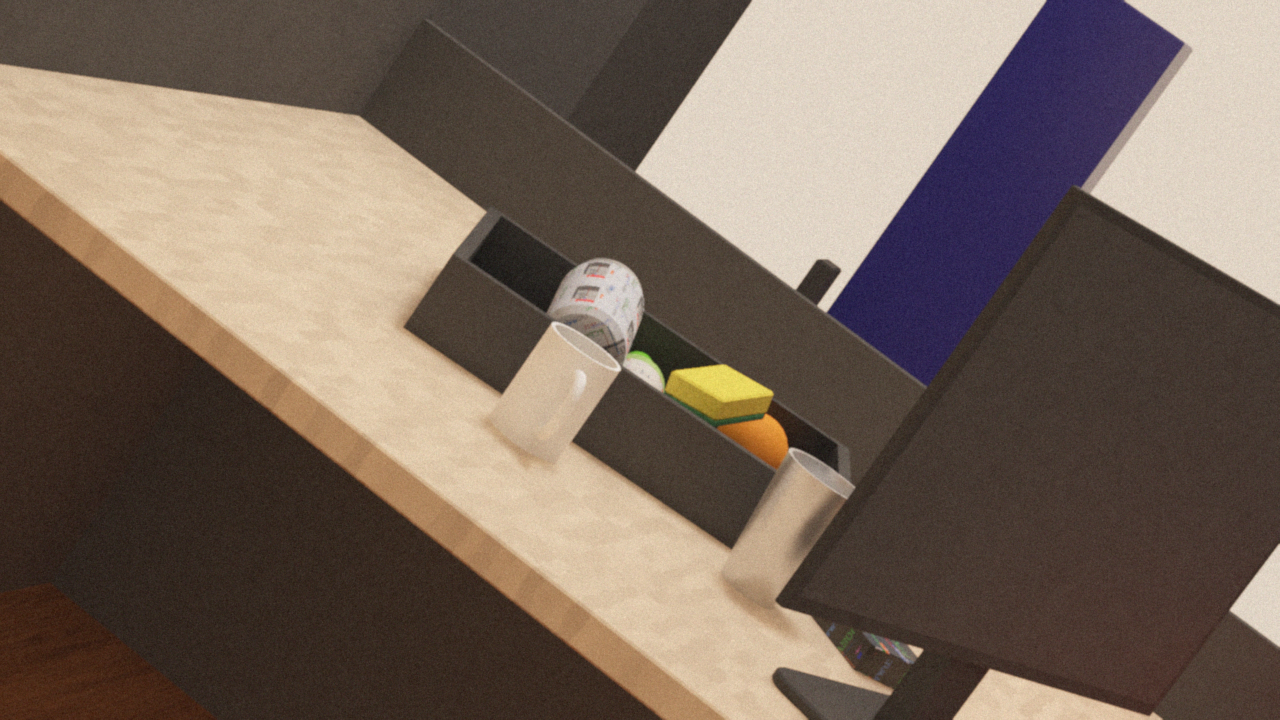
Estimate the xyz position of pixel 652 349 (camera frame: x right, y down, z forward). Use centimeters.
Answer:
(1.2, -1.0, 275.8)

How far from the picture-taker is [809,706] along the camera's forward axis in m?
2.18

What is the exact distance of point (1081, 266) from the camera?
2.00 m

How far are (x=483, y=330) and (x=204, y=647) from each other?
3.016 feet

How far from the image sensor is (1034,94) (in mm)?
5600

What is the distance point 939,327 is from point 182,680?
2.66 meters

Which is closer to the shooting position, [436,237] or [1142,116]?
[436,237]

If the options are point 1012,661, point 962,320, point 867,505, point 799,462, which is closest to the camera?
point 867,505

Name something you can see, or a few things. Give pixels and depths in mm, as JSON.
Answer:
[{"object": "mug", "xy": [554, 392], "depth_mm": 2353}]

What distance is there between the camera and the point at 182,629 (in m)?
3.26

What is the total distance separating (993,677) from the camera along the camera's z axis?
267.3 centimetres

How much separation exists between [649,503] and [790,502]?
14.9 cm

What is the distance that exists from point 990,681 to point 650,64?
155.6 centimetres

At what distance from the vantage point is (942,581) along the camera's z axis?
2.12m

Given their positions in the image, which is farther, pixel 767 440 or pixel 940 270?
pixel 940 270

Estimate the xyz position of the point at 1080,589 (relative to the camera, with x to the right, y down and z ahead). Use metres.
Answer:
(0.330, 0.172, 2.248)

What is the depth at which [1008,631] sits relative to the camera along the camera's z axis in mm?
2216

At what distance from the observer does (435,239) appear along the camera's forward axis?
2868mm
